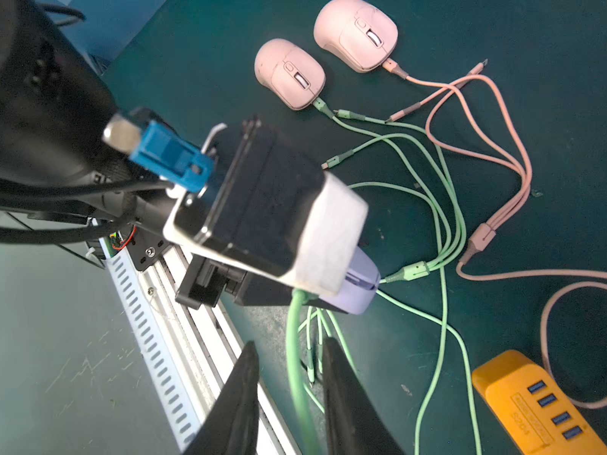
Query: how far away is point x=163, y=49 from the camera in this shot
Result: 40.0 centimetres
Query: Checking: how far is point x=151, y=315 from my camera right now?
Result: 34.0 centimetres
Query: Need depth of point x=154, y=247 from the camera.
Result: 34.2 centimetres
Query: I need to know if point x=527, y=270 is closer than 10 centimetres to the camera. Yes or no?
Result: No
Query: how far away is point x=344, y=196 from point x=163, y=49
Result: 49.2 centimetres
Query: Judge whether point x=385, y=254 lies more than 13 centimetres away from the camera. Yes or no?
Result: Yes
